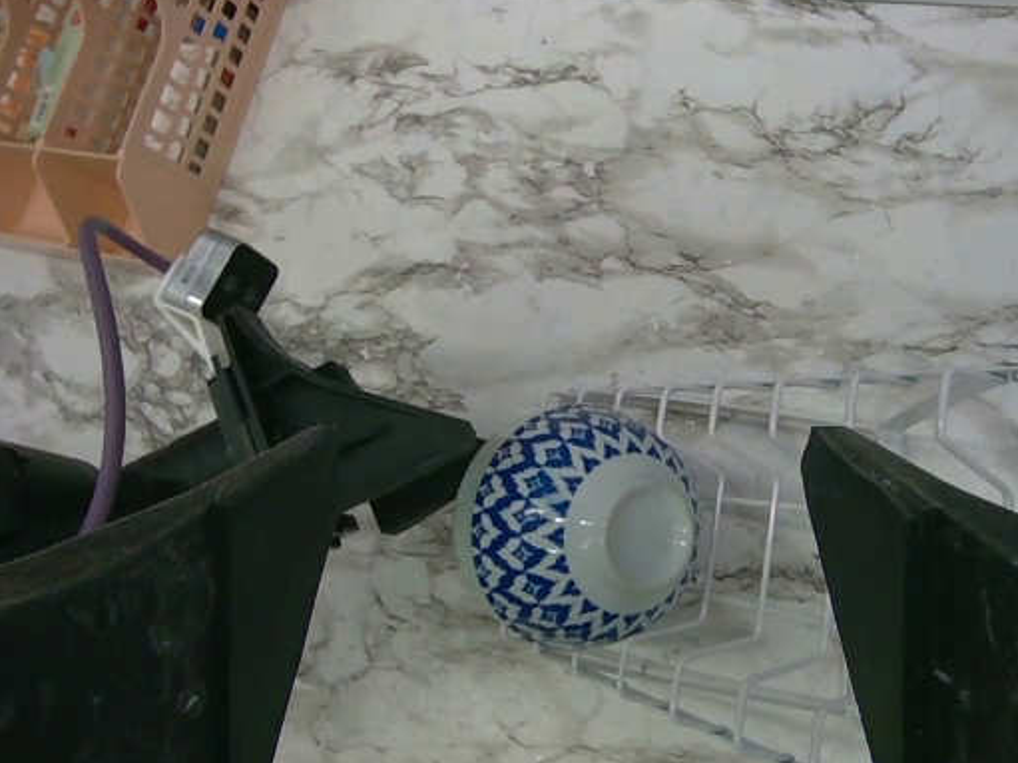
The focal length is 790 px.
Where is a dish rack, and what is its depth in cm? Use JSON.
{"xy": [744, 666], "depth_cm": 44.5}
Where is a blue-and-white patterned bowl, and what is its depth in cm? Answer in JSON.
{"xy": [574, 512], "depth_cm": 33.1}
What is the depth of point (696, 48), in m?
0.553
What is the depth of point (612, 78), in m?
0.563
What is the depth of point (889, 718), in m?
0.109
